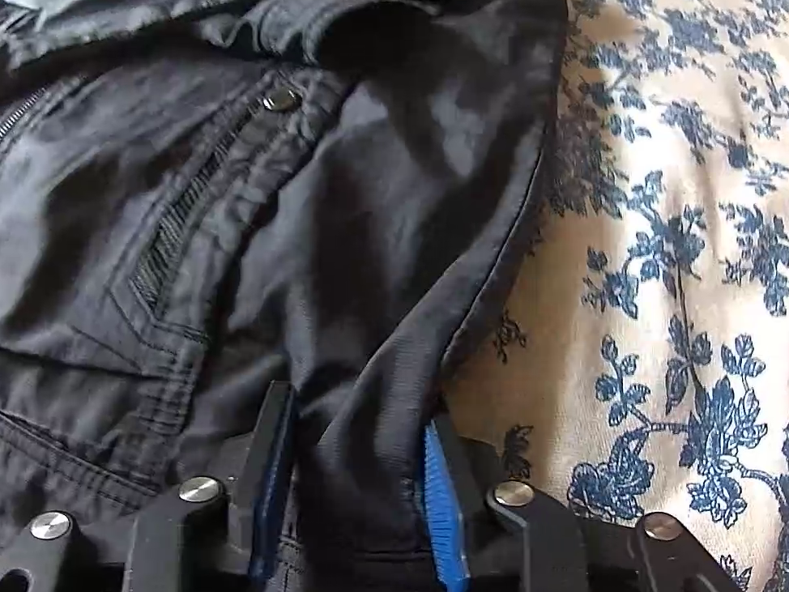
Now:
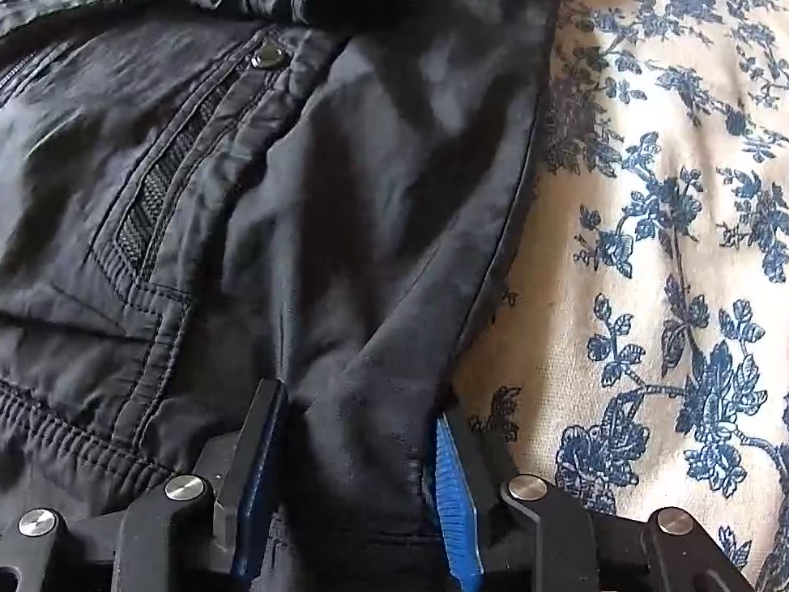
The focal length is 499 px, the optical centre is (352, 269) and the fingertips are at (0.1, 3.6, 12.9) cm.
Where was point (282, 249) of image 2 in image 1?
[293, 286]
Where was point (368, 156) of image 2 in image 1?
[379, 197]
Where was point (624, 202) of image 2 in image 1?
[629, 243]
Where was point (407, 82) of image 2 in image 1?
[414, 119]
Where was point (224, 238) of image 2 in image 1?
[238, 277]
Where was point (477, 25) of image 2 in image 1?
[484, 64]
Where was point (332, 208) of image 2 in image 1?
[343, 246]
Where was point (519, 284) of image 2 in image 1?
[527, 323]
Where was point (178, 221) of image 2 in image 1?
[193, 262]
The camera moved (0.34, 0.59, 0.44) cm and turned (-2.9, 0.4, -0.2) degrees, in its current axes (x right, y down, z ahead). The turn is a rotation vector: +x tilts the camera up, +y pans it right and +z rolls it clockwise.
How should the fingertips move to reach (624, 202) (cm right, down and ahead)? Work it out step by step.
Match in image 1: (629, 243)
Lens distortion: too large to triangulate
Estimated depth ≈ 15.6 cm
Right of the camera ≈ 9.6 cm
Down from the camera ≈ -2.3 cm
Offset = (right, down, depth) − fingertips = (9.6, -2.3, 15.6) − (0.1, 3.6, 12.9) = (9.5, -5.9, 2.7) cm
Would closing now pinch that exact spot? no
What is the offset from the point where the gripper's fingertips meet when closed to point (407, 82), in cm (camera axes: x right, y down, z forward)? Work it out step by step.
Match in image 1: (414, 119)
Lens distortion: too large to triangulate
Estimated depth ≈ 17.7 cm
Right of the camera ≈ 2.1 cm
Down from the camera ≈ -7.0 cm
Offset = (right, down, depth) − fingertips = (2.1, -7.0, 17.7) − (0.1, 3.6, 12.9) = (2.0, -10.6, 4.8) cm
Would closing now pinch that exact spot? no
